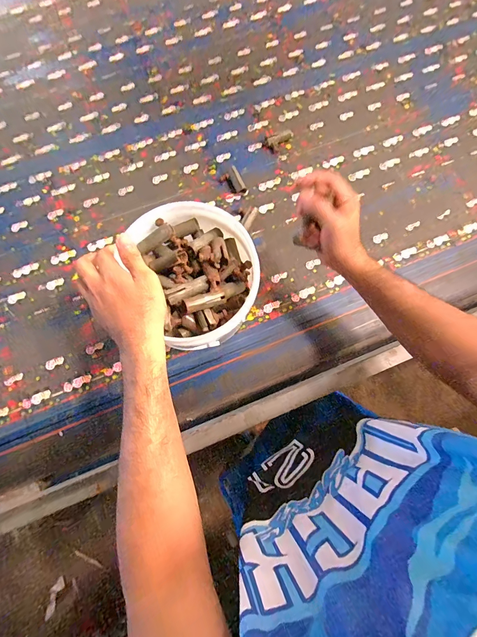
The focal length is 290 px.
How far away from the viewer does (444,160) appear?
665mm

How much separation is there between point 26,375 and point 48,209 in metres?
0.35

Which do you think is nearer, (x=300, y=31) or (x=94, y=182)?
(x=94, y=182)

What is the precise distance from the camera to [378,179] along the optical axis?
65.3cm

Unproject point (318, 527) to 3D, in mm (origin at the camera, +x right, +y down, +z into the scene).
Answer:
(77, 201, 283)

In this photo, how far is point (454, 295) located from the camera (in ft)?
2.02

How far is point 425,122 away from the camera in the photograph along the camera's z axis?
27.45 inches

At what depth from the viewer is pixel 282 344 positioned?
573mm

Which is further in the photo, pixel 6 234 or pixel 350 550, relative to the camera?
pixel 6 234

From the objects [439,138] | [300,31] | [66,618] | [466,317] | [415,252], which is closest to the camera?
[466,317]

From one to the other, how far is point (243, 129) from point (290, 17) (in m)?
0.43

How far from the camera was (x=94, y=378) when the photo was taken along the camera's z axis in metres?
0.54

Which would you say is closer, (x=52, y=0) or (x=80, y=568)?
(x=80, y=568)

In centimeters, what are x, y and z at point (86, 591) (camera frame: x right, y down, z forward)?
(-23.4, 42.0, 45.1)

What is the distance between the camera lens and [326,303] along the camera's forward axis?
0.58m

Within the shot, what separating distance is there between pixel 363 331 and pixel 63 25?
3.586 ft

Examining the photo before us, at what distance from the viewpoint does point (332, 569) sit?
0.23 meters

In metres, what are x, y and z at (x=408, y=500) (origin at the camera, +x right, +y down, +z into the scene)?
(0.138, 0.148, 0.238)

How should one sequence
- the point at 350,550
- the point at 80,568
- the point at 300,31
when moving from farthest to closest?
the point at 300,31 > the point at 80,568 > the point at 350,550

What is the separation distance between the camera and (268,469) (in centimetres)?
44.1

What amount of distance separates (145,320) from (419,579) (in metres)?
0.31

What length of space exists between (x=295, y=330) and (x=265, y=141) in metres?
0.44

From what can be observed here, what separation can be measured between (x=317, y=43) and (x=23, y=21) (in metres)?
0.79
